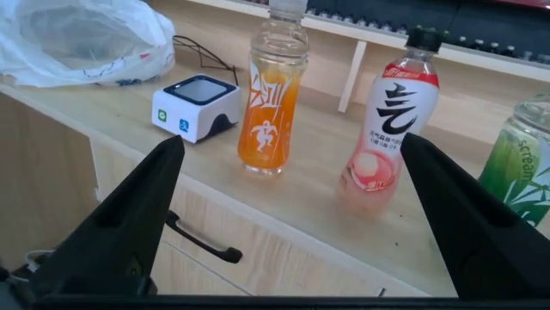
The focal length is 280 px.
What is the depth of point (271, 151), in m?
0.347
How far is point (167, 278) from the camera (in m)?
0.519
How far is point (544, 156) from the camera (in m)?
0.195
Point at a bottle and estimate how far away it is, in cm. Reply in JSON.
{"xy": [279, 46], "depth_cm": 28.0}
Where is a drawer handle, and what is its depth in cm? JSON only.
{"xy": [229, 255], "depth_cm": 36.9}
